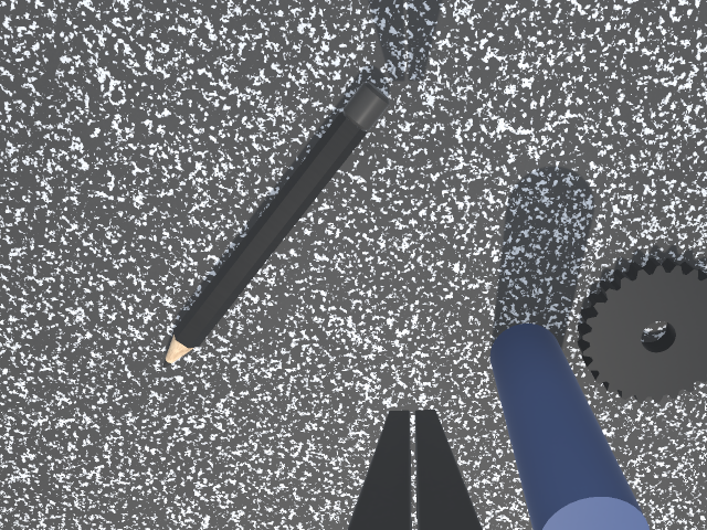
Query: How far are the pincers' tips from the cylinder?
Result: From the end effector fingertips to the cylinder it is 0.052 m.
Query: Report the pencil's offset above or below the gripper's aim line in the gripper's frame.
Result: To bring the jaws onto the pencil vertically in the wrist view, the gripper should travel 0.017 m up.
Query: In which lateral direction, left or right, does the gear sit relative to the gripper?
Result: Relative to my fingers, the gear is on my right.
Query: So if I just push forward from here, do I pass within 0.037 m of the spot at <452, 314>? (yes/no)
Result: yes
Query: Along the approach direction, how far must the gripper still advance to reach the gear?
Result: Along where the gripper points, the separation between its tips and the gear is 0.087 m.
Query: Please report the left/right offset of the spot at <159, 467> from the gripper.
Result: Centering the tool tip on the spot at <159, 467> calls for a sideways translation of 0.089 m to the left.
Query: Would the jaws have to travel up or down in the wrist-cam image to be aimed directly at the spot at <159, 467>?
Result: Pointing the TCP at the spot at <159, 467> means moving it in the image down.
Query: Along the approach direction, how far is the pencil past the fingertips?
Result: Along the tool axis, the pencil sits beyond the tool tip by 0.086 m.
